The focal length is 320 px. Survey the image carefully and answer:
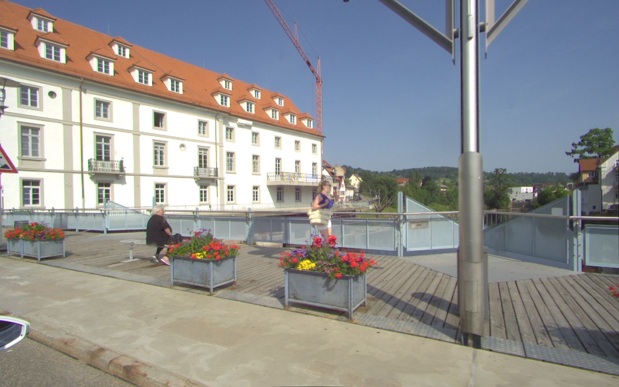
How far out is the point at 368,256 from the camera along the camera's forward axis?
759 centimetres

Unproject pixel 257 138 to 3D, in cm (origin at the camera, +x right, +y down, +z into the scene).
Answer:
(-644, -724, 3907)

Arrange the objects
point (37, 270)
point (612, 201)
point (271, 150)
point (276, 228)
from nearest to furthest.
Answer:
point (37, 270) < point (276, 228) < point (271, 150) < point (612, 201)

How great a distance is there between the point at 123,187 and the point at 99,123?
17.1 feet

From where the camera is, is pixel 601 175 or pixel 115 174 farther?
pixel 601 175

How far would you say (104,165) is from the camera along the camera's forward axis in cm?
2566

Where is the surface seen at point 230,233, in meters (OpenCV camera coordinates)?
(-2.48, 1.02, 9.96)

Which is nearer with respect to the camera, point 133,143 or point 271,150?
point 133,143

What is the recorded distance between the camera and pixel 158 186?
32.0 metres

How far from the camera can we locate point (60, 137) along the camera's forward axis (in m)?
23.4

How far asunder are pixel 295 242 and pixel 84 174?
23.3 m

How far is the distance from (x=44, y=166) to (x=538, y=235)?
28816mm

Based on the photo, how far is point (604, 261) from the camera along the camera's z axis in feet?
18.6

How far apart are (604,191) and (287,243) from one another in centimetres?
8198

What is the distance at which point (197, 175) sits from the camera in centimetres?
3145

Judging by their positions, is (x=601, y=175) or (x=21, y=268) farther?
(x=601, y=175)

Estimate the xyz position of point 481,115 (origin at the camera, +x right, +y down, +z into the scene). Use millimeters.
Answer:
(1639, -767, 3023)

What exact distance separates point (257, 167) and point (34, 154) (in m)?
21.2

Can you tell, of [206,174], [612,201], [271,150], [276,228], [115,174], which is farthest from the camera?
[612,201]

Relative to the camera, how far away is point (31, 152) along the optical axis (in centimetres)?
2237

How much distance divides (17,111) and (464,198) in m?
29.0

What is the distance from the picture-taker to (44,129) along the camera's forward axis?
22698 mm

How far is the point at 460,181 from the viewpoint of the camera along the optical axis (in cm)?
301
